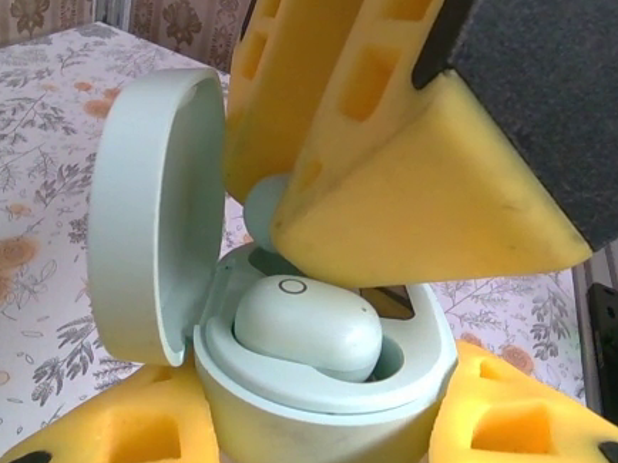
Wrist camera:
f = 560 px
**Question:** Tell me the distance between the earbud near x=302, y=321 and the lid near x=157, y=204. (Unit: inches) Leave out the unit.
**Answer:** 1.1

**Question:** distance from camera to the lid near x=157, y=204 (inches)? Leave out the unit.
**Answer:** 2.6

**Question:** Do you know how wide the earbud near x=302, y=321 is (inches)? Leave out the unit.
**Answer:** 0.5

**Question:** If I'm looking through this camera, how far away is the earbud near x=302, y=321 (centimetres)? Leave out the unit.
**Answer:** 7.8

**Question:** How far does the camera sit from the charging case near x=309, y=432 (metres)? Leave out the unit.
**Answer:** 0.071

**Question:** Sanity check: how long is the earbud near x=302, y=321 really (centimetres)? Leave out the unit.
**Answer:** 2.1

